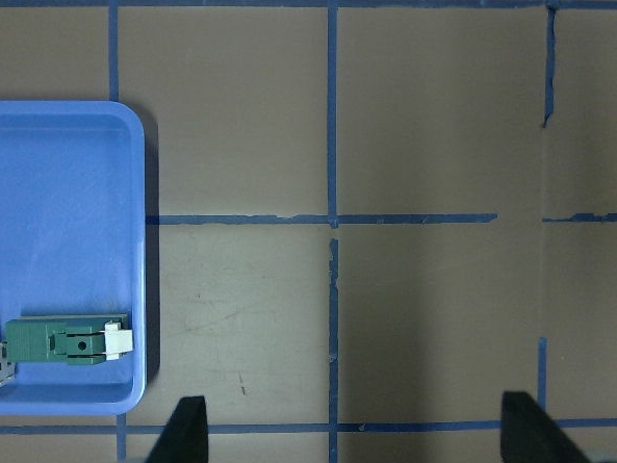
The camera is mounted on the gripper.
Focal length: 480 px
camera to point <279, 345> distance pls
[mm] 545 millimeters
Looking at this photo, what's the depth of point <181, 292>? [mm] 541 millimeters
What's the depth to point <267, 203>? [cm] 53.7 centimeters
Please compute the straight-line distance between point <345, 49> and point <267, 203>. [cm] 19.1 centimeters
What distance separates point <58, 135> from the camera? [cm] 52.7 centimeters
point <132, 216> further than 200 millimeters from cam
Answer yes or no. Yes
